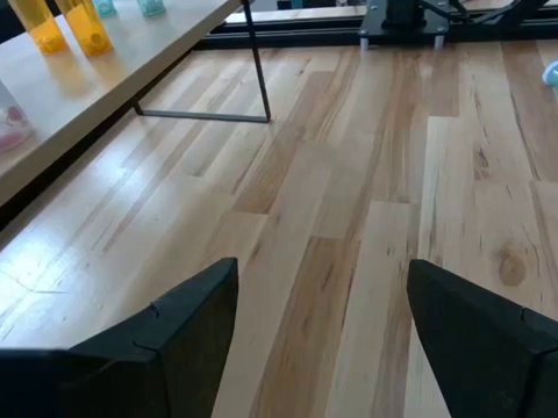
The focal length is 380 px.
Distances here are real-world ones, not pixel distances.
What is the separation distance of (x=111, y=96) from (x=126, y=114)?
0.330 m

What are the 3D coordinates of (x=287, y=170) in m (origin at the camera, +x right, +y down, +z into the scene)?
(0.010, -0.040, 0.392)

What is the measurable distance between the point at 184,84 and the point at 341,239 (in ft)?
1.339

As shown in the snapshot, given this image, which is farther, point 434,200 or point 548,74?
point 548,74

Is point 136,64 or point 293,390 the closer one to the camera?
point 293,390

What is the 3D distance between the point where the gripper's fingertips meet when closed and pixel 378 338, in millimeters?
160

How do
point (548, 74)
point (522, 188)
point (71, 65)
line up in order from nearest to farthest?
1. point (71, 65)
2. point (522, 188)
3. point (548, 74)

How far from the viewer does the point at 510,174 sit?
0.329 meters

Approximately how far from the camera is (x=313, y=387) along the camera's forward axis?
0.231 meters

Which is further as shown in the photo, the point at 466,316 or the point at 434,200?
the point at 434,200

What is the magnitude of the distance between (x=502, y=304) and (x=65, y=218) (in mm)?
417

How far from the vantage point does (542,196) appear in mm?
305

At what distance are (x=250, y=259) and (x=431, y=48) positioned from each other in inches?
17.15

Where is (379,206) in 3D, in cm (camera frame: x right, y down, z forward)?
(9.0, -0.3, 33.1)

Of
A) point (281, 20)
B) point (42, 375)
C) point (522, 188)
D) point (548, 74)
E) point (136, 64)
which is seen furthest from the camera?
point (281, 20)

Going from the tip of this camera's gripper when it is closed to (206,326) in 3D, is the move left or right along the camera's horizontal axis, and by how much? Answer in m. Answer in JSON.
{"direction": "left", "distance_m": 0.030}

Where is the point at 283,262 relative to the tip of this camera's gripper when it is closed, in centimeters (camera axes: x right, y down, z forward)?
(-1.2, 2.4, 19.6)

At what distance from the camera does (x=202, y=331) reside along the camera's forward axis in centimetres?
7.4

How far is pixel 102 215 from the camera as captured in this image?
390 mm

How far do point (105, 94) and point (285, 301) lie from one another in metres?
0.185

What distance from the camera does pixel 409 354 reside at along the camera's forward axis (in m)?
0.233

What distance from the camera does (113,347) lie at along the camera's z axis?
59 millimetres

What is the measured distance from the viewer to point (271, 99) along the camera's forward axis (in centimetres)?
50.8

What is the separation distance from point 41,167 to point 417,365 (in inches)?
9.72

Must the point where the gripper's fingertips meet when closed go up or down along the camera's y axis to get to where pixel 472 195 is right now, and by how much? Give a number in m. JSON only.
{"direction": "up", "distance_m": 0.032}

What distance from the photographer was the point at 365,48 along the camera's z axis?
56.7cm

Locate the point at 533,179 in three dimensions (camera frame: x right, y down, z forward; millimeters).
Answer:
(225, -26, 320)
